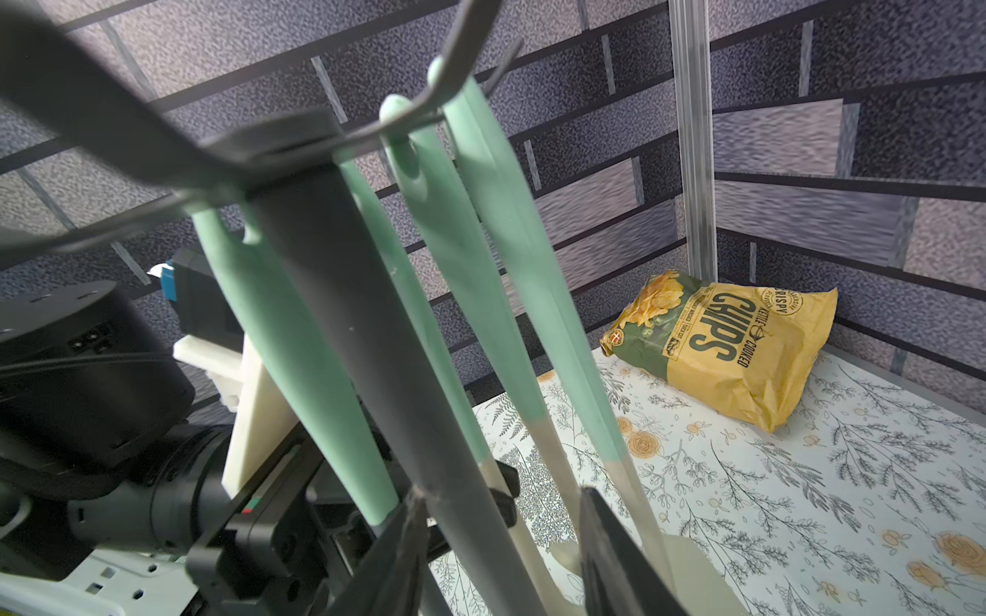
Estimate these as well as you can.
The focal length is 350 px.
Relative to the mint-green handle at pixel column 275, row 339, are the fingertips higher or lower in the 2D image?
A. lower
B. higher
A
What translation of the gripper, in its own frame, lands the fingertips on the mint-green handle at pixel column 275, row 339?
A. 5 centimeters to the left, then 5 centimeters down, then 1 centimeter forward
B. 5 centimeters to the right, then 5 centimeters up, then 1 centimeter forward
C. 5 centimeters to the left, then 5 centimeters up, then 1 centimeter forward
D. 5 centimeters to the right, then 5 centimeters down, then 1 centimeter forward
C
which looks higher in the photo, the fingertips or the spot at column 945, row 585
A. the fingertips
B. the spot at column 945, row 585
A
